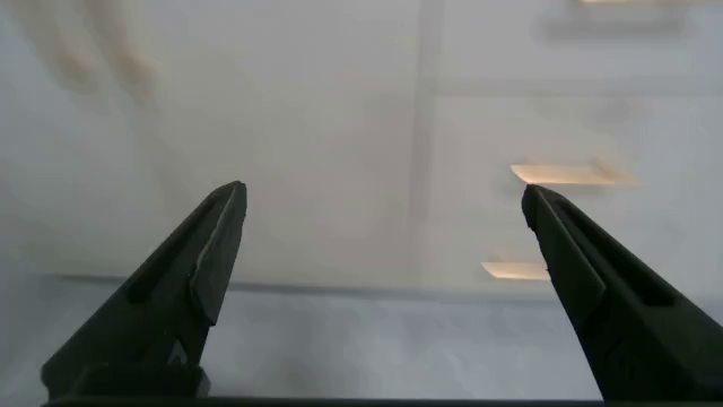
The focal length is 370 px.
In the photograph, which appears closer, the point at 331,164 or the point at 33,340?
the point at 331,164

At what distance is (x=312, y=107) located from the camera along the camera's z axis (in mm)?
481

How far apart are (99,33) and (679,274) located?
3.388 ft

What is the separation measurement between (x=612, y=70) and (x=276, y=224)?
21.30 inches

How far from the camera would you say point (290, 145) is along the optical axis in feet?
1.738

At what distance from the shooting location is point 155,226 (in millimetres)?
667

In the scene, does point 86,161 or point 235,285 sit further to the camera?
point 235,285

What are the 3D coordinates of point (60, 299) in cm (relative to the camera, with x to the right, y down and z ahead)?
(-67.2, 21.6, 82.1)

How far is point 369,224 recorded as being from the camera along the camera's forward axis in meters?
0.651

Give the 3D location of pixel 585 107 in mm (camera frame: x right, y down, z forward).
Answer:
(290, -122, 473)

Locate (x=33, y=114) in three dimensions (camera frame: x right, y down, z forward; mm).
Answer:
(-441, -118, 495)

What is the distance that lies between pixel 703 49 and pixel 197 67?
58.5cm

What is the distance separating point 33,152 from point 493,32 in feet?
2.150

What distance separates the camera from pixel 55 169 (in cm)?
56.8

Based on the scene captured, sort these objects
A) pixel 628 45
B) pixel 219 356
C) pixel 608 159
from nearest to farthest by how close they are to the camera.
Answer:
pixel 628 45
pixel 608 159
pixel 219 356

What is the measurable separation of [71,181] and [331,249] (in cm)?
44.3

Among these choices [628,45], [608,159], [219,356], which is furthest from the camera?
[219,356]

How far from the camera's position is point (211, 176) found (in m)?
0.577

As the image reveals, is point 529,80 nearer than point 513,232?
Yes

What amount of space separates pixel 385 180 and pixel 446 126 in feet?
0.425

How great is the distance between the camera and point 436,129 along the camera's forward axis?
496 millimetres

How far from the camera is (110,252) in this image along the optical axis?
729 millimetres

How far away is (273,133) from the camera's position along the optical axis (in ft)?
1.692
